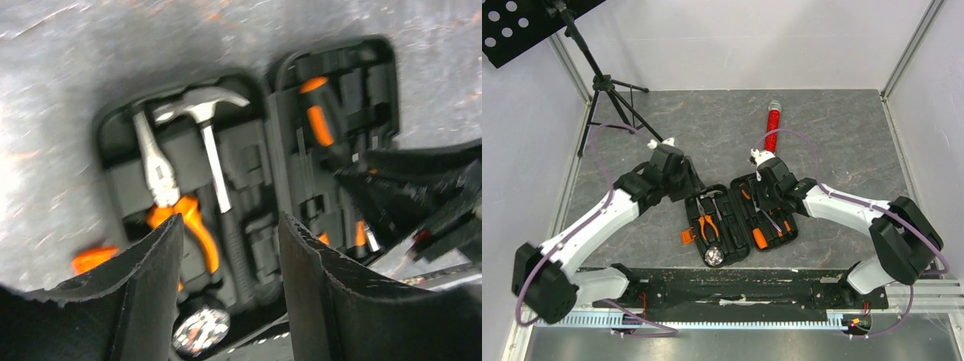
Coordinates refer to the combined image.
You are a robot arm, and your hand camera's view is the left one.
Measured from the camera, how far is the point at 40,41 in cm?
20.8

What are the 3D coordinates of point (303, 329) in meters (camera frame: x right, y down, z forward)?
(0.018, 0.043, 0.093)

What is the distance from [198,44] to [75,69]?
0.092 m

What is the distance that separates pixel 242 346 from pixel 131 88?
29.5 centimetres

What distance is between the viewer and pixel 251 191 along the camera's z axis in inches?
11.59

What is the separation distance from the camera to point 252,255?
12.27 inches

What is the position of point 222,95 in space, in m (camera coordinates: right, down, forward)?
(-0.014, -0.065, 0.249)

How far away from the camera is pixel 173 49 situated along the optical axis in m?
0.248

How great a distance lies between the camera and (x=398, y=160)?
28.5 cm

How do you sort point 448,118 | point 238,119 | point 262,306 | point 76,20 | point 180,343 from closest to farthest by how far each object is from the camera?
1. point 76,20
2. point 238,119
3. point 180,343
4. point 262,306
5. point 448,118

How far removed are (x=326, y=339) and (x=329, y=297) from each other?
0.011m

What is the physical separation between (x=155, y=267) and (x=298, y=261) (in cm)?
4.3

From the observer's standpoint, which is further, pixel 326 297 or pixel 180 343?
pixel 180 343

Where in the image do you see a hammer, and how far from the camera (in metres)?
[207,128], 0.251 metres

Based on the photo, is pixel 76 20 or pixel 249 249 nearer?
pixel 76 20

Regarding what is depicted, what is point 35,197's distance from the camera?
23.0 cm

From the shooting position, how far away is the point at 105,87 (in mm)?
233

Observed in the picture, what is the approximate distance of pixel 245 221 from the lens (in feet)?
0.990
